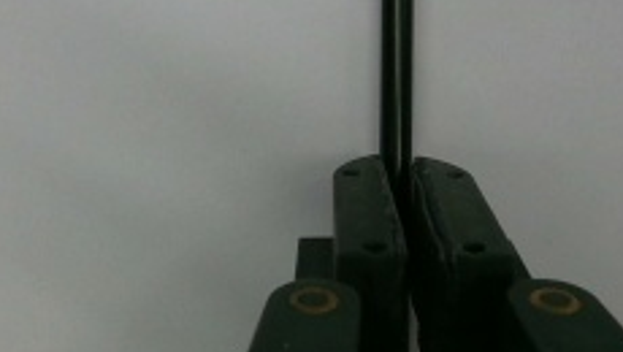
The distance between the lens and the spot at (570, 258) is 108 mm.
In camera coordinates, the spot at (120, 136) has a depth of 113 mm.
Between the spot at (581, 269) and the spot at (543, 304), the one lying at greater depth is the spot at (581, 269).
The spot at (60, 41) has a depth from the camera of 113 mm.
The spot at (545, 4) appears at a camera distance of 106 mm.
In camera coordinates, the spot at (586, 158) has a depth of 107 mm.
